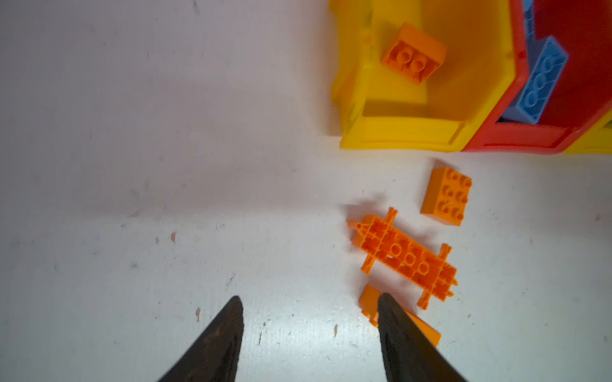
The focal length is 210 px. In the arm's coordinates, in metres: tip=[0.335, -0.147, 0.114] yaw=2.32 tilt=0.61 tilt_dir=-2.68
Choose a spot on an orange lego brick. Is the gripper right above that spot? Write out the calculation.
Orange lego brick: pixel (445, 202)
Spot straight below the gripper: (283, 261)
Error right in the picture ≈ 0.153 m
Error up in the picture ≈ 0.050 m
Picture right, in the arm's axes = (cos(yaw), sin(yaw)) = (cos(2.32), sin(2.32)) = (-0.681, 0.732)
Picture up, in the arm's axes = (-sin(yaw), cos(yaw)) = (-0.732, -0.681)
Move = error right × picture right + error up × picture up = 0.153 × (-0.681, 0.732) + 0.050 × (-0.732, -0.681) = (-0.141, 0.078) m
Goal = tip + move = (0.335, -0.147) + (-0.141, 0.078) = (0.194, -0.069) m
Length of the move = √((-0.141)² + 0.078²) = 0.161 m
Lined up (within 0.02 m)? 0.161 ≥ 0.02, so no
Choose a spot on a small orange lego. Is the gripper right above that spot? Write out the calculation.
Small orange lego: pixel (381, 240)
Spot straight below the gripper: (283, 261)
Error right in the picture ≈ 0.084 m
Error up in the picture ≈ 0.018 m
Picture right, in the arm's axes = (cos(yaw), sin(yaw)) = (cos(2.32), sin(2.32)) = (-0.681, 0.732)
Picture up, in the arm's axes = (-sin(yaw), cos(yaw)) = (-0.732, -0.681)
Move = error right × picture right + error up × picture up = 0.084 × (-0.681, 0.732) + 0.018 × (-0.732, -0.681) = (-0.070, 0.049) m
Goal = tip + move = (0.335, -0.147) + (-0.070, 0.049) = (0.265, -0.098) m
Length of the move = √((-0.070)² + 0.049²) = 0.085 m
Lined up (within 0.02 m)? 0.085 ≥ 0.02, so no
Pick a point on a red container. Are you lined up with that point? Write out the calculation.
Red container: pixel (526, 139)
Spot straight below the gripper: (283, 261)
Error right in the picture ≈ 0.231 m
Error up in the picture ≈ 0.106 m
Picture right, in the arm's axes = (cos(yaw), sin(yaw)) = (cos(2.32), sin(2.32)) = (-0.681, 0.732)
Picture up, in the arm's axes = (-sin(yaw), cos(yaw)) = (-0.732, -0.681)
Move = error right × picture right + error up × picture up = 0.231 × (-0.681, 0.732) + 0.106 × (-0.732, -0.681) = (-0.235, 0.097) m
Goal = tip + move = (0.335, -0.147) + (-0.235, 0.097) = (0.100, -0.050) m
Length of the move = √((-0.235)² + 0.097²) = 0.254 m
Lined up (within 0.02 m)? 0.254 ≥ 0.02, so no
